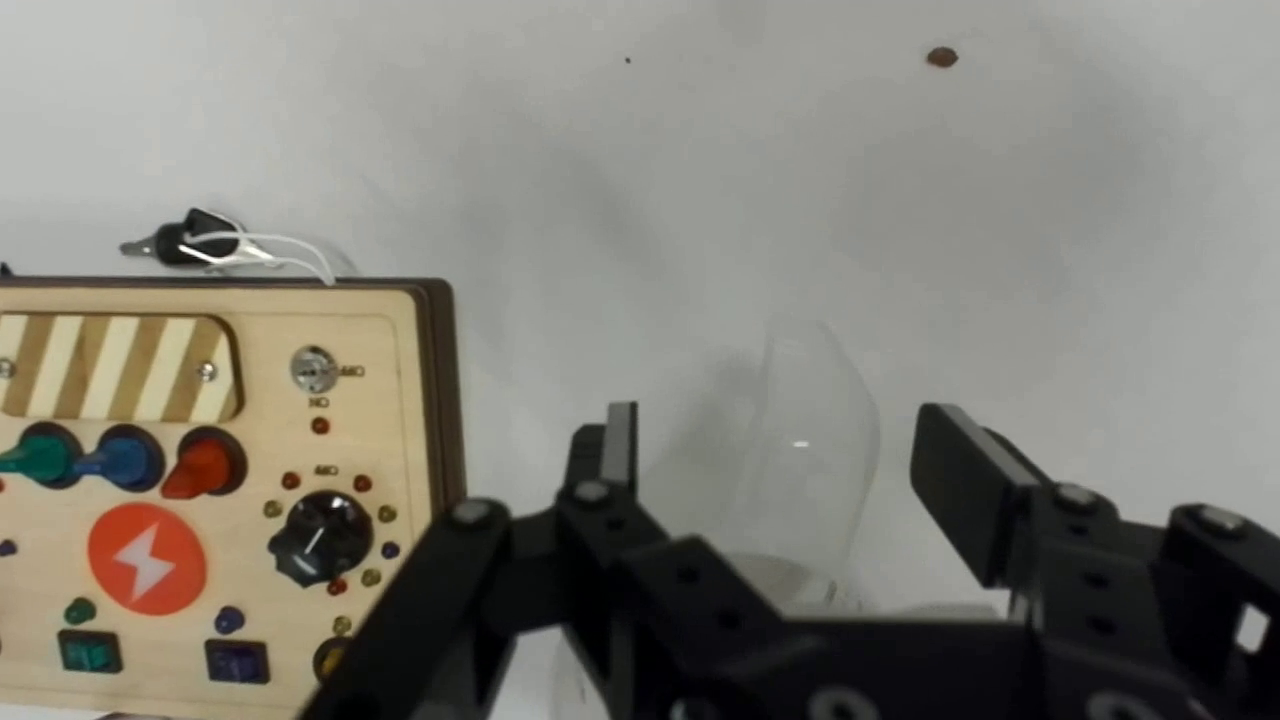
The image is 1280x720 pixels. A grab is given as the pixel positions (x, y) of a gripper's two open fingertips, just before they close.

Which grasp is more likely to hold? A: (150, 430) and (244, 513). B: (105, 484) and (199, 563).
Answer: A

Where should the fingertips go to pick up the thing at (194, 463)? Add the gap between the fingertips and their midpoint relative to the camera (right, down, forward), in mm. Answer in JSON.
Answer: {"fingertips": [[168, 509], [238, 427]], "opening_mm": 40, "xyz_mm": [-136, 34, 229]}

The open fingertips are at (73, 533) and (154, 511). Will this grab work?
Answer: No

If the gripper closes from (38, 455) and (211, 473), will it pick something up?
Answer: No

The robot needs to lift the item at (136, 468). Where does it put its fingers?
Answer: [[89, 414], [149, 508]]

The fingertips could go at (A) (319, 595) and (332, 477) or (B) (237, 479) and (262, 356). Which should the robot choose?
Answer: A

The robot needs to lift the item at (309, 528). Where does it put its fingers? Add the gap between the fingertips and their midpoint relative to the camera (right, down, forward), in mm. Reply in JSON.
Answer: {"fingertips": [[319, 457], [321, 614]], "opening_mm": 54, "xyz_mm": [-100, 56, 231]}

